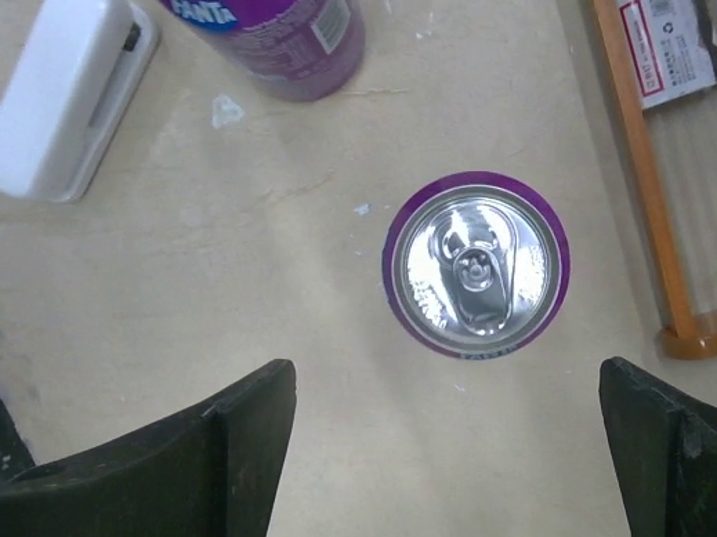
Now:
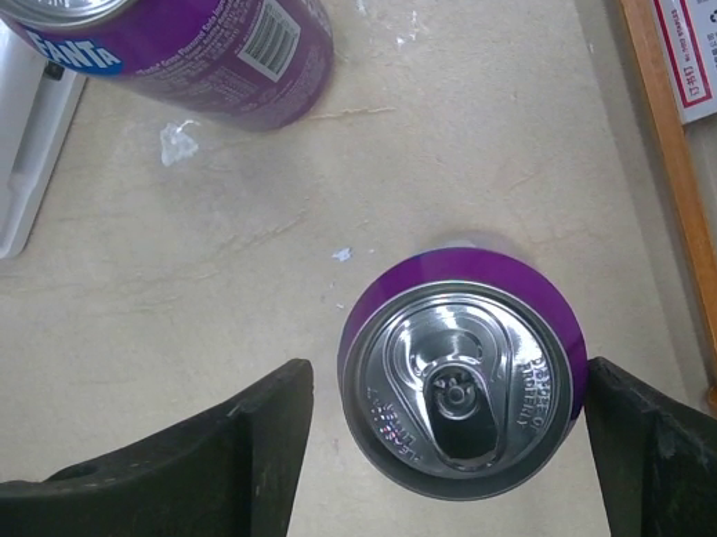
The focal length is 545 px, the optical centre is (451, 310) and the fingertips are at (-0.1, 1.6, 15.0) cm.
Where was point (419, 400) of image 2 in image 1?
[449, 277]
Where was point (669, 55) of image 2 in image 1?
[632, 56]
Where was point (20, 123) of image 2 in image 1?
[100, 84]
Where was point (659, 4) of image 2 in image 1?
[624, 16]
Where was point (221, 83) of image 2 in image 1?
[294, 48]
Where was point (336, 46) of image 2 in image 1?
[366, 36]
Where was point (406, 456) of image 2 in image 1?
[436, 321]
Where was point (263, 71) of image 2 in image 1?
[322, 43]
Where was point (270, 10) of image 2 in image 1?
out of view
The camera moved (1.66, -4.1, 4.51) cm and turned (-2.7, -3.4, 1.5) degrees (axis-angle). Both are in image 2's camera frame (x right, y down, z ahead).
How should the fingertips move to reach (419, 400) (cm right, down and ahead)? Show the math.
In image 1: (449, 277)
Lens distortion: small
Corrected for the turn = (449, 277) rotated by (2.7, 3.4, -1.5) degrees = (480, 251)
Shift in y = 251 - 400 = -149 px
Pixels from centre = 251 - 310 = -59 px
Depth = (focal length × move down - pixels from centre × move ahead) / shift = (545 × (-4.1) - (-59) × 4.51) / (-149) = (-2234.5 - (-266.09)) / (-149) = -1968.41 / (-149) = 13.2 cm
Right of the camera = (x - centre x) × depth / focal length = (419 - 451) × 13.2 / 545 = -0.8 cm
Down from the camera = (y - centre y) × depth / focal length = (400 - 310) × 13.2 / 545 = 2.2 cm
From the fingertips = (right, down, depth) - fingertips = (-0.8, 2.2, 13.2) - (-0.1, 1.6, 15.0) = (-0.7, 0.6, -1.8) cm
Between the fingers? maybe
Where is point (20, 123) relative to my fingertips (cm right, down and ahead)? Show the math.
In image 1: (100, 84)
Lens distortion: small
Corrected for the turn = (100, 84) rotated by (2.7, 3.4, -1.5) degrees = (132, 71)
Shift in x = 132 - 20 = 112 px
Pixels from centre = 132 - 451 = -319 px
Depth = (focal length × move right - pixels from centre × move ahead) / shift = (545 × 1.66 - (-319) × 4.51) / 112 = (904.7 - (-1438.69)) / 112 = 2343.39 / 112 = 20.9 cm
Right of the camera ≈ -16.8 cm
Down from the camera ≈ -7.3 cm
From the fingertips = (right, down, depth) - fingertips = (-16.8, -7.3, 20.9) - (-0.1, 1.6, 15.0) = (-16.7, -8.9, 5.9) cm
Between the fingers? no
